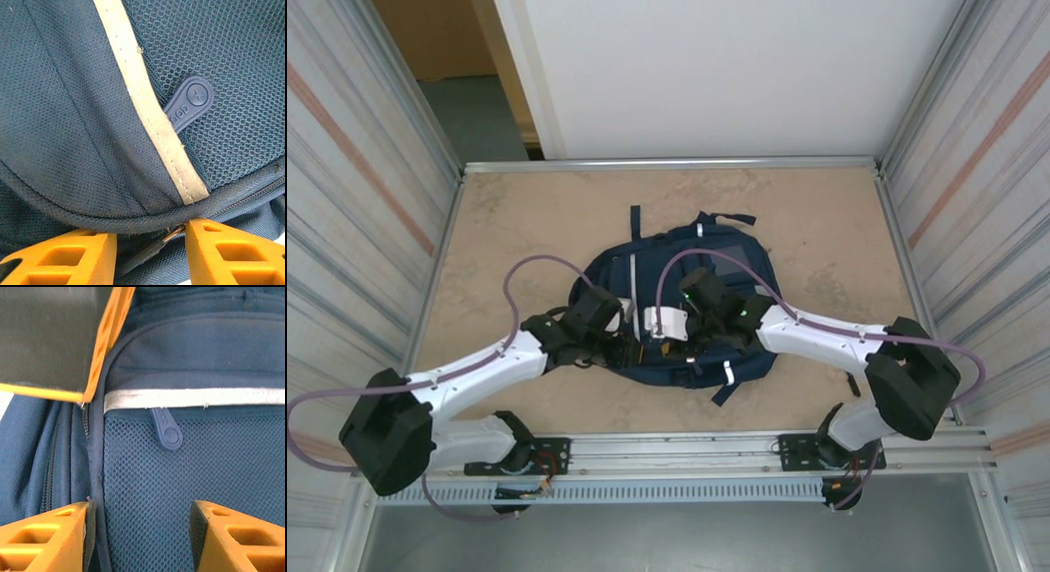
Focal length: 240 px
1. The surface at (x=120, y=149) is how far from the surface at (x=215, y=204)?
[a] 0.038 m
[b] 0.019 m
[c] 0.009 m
[a] 0.038 m
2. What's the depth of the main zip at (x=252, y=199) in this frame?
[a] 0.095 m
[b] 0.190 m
[a] 0.095 m
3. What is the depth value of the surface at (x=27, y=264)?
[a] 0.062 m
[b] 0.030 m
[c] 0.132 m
[a] 0.062 m
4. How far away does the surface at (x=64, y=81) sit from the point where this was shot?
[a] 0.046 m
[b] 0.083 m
[b] 0.083 m
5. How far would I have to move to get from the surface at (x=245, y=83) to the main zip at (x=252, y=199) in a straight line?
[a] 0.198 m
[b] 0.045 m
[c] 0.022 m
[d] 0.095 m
[b] 0.045 m
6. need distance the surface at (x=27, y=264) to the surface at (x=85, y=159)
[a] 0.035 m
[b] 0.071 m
[a] 0.035 m
